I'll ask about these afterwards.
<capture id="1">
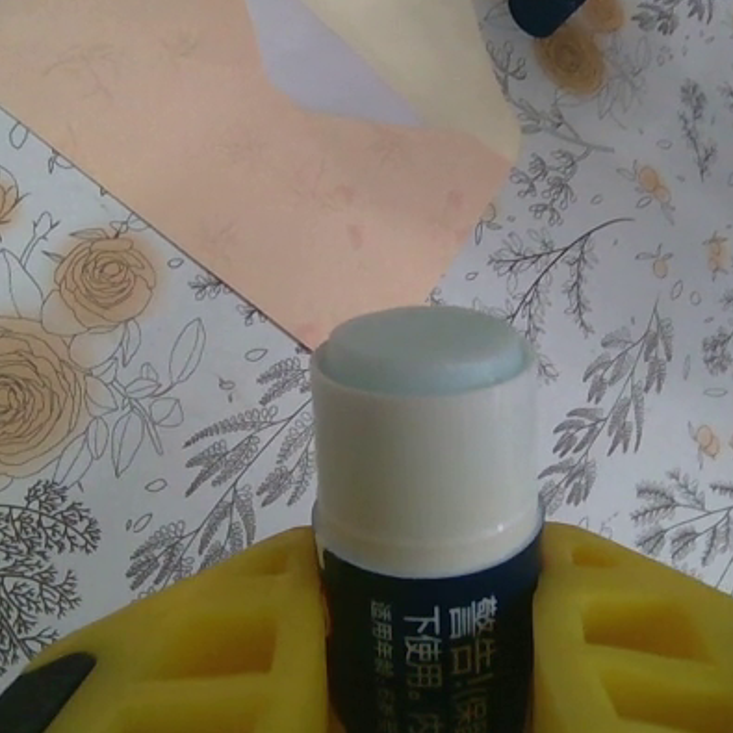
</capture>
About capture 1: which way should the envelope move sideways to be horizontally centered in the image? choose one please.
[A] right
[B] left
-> A
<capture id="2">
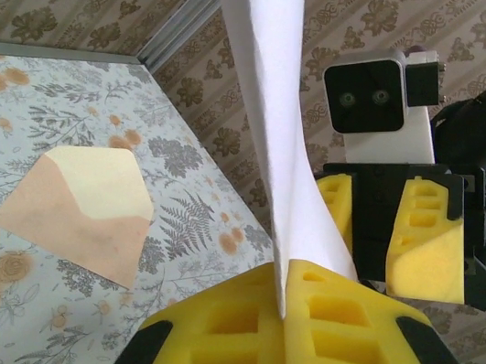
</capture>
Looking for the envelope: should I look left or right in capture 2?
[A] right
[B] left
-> B
